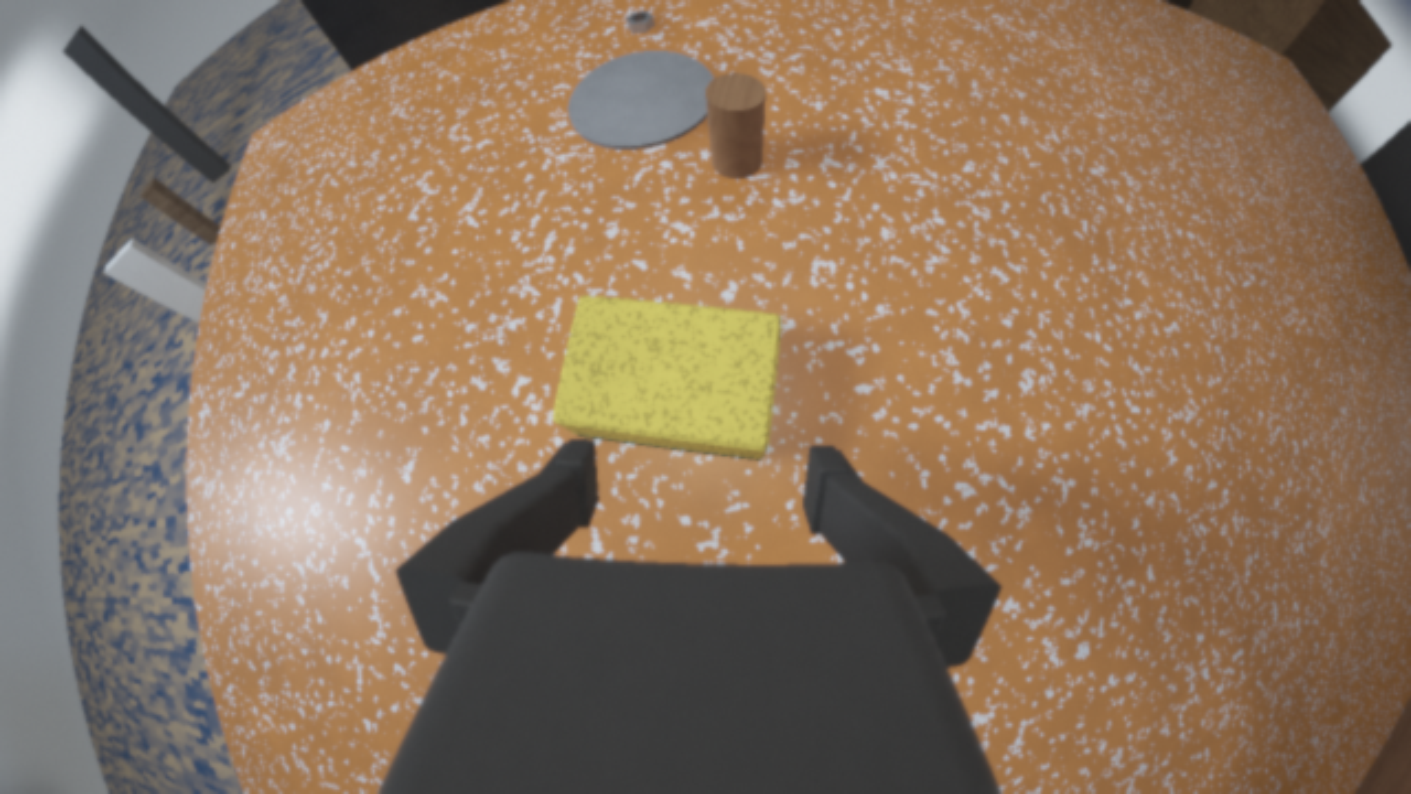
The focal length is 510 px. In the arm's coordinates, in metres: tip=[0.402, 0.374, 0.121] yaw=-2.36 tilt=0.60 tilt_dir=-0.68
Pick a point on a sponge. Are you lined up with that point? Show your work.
Sponge: pixel (671, 376)
Spot straight below the gripper: (714, 494)
Error right in the picture ≈ -0.018 m
Error up in the picture ≈ 0.047 m
Picture right, in the arm's axes = (cos(yaw), sin(yaw)) = (cos(-2.36), sin(-2.36)) = (-0.710, -0.704)
Picture up, in the arm's axes = (-sin(yaw), cos(yaw)) = (0.704, -0.710)
Move = error right × picture right + error up × picture up = -0.018 × (-0.710, -0.704) + 0.047 × (0.704, -0.710) = (0.046, -0.021) m
Goal = tip + move = (0.402, 0.374) + (0.046, -0.021) = (0.448, 0.353) m
Distance to move = √(0.046² + (-0.021)²) = 0.051 m
Lined up (within 0.02 m)? 0.051 ≥ 0.02, so no
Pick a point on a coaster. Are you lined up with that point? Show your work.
Coaster: pixel (640, 100)
Spot straight below the gripper: (714, 494)
Error right in the picture ≈ -0.055 m
Error up in the picture ≈ 0.252 m
Picture right, in the arm's axes = (cos(yaw), sin(yaw)) = (cos(-2.36), sin(-2.36)) = (-0.710, -0.704)
Picture up, in the arm's axes = (-sin(yaw), cos(yaw)) = (0.704, -0.710)
Move = error right × picture right + error up × picture up = -0.055 × (-0.710, -0.704) + 0.252 × (0.704, -0.710) = (0.216, -0.140) m
Goal = tip + move = (0.402, 0.374) + (0.216, -0.140) = (0.618, 0.234) m
Distance to move = √(0.216² + (-0.140)²) = 0.257 m
Lined up (within 0.02 m)? 0.257 ≥ 0.02, so no
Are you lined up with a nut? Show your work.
Nut: pixel (640, 23)
Spot straight below the gripper: (714, 494)
Error right in the picture ≈ -0.064 m
Error up in the picture ≈ 0.343 m
Picture right, in the arm's axes = (cos(yaw), sin(yaw)) = (cos(-2.36), sin(-2.36)) = (-0.710, -0.704)
Picture up, in the arm's axes = (-sin(yaw), cos(yaw)) = (0.704, -0.710)
Move = error right × picture right + error up × picture up = -0.064 × (-0.710, -0.704) + 0.343 × (0.704, -0.710) = (0.287, -0.198) m
Goal = tip + move = (0.402, 0.374) + (0.287, -0.198) = (0.689, 0.176) m
Distance to move = √(0.287² + (-0.198)²) = 0.349 m
Lined up (within 0.02 m)? 0.349 ≥ 0.02, so no
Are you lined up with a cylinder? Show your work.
Cylinder: pixel (735, 124)
Spot straight below the gripper: (714, 494)
Error right in the picture ≈ 0.009 m
Error up in the picture ≈ 0.181 m
Picture right, in the arm's axes = (cos(yaw), sin(yaw)) = (cos(-2.36), sin(-2.36)) = (-0.710, -0.704)
Picture up, in the arm's axes = (-sin(yaw), cos(yaw)) = (0.704, -0.710)
Move = error right × picture right + error up × picture up = 0.009 × (-0.710, -0.704) + 0.181 × (0.704, -0.710) = (0.121, -0.135) m
Goal = tip + move = (0.402, 0.374) + (0.121, -0.135) = (0.523, 0.239) m
Distance to move = √(0.121² + (-0.135)²) = 0.181 m
Lined up (within 0.02 m)? 0.181 ≥ 0.02, so no
